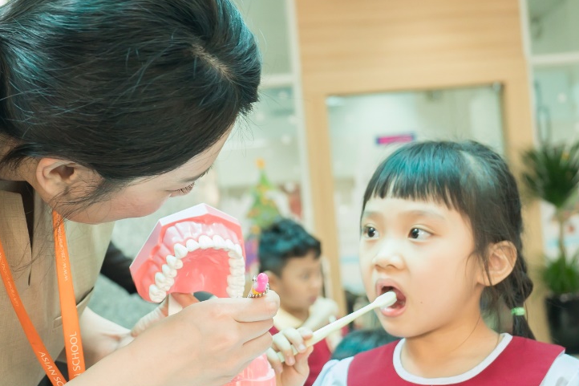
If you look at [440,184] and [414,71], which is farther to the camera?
[414,71]

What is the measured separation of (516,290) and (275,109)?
16.5 ft

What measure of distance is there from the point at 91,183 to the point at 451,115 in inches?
229

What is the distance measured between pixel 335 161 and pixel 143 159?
5.58 metres

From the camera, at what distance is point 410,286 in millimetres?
1387

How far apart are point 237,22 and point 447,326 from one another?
680mm

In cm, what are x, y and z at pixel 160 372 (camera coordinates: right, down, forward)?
(-15, 21, 100)

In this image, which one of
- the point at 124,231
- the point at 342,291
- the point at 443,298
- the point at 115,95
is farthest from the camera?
the point at 342,291

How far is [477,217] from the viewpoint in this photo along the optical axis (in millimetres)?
1444

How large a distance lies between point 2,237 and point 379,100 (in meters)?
5.62

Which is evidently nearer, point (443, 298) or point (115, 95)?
point (115, 95)

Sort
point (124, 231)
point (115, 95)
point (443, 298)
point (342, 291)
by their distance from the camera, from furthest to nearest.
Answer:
point (342, 291) → point (124, 231) → point (443, 298) → point (115, 95)

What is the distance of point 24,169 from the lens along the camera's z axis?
103 centimetres

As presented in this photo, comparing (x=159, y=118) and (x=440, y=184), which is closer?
(x=159, y=118)

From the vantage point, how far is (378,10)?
6.54m

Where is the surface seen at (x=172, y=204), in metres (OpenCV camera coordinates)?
(-0.42, 0.04, 3.04)

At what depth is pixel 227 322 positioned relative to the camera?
1042 mm

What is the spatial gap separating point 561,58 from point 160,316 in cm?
605

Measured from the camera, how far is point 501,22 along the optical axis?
6639 mm

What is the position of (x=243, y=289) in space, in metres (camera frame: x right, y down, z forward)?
(-0.07, 0.14, 1.24)

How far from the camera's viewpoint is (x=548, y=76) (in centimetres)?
679

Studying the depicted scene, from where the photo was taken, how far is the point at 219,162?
20.8 ft

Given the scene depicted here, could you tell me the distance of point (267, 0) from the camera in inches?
262
